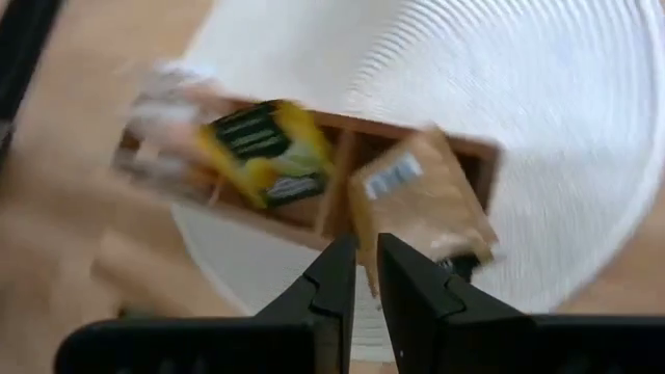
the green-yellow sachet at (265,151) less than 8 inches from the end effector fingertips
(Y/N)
Y
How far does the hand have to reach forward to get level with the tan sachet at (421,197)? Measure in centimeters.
5.1 centimeters in the pointing direction.
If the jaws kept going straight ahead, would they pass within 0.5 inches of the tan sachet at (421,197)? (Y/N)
N
